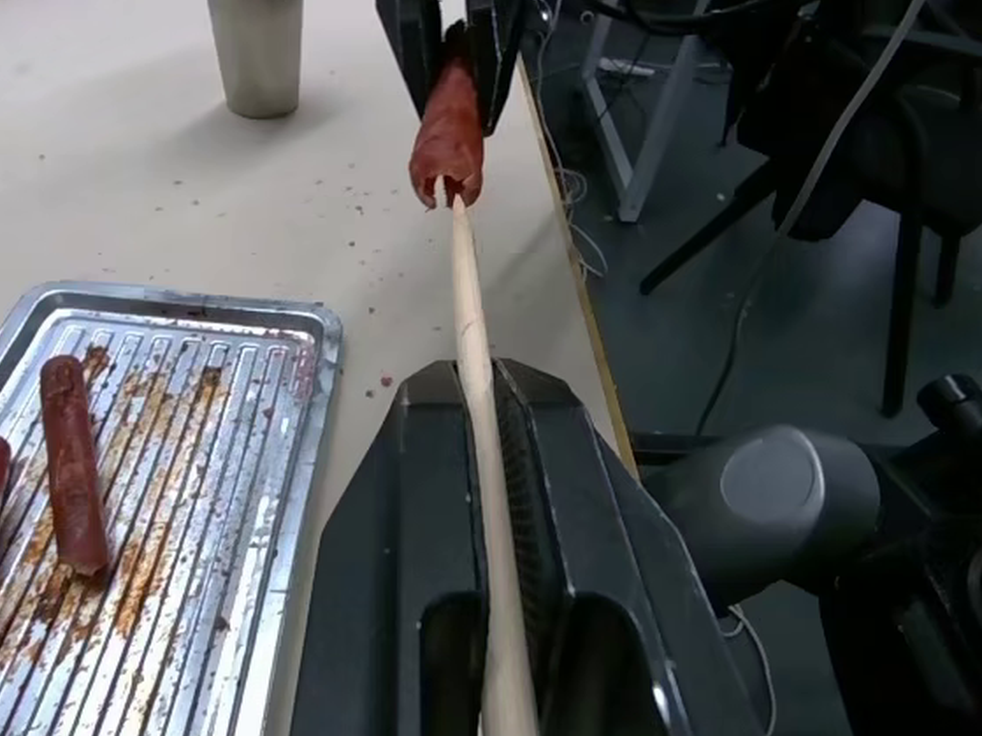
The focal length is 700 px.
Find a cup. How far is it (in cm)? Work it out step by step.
Position in the image: (252, 32)
Opposite edges: (215, 41), (301, 24)
Size in pixels = sqrt((301 - 215)^2 + (41 - 24)^2) = 88 px
True size: about 5.3 cm
Depth = focal length * true size / size in pixels = 700 * 5.3 / 88 = 42.2 cm
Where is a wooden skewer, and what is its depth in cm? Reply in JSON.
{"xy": [468, 329], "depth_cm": 10.6}
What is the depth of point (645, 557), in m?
0.063
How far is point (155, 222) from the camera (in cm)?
34.8
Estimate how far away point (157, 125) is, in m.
0.414
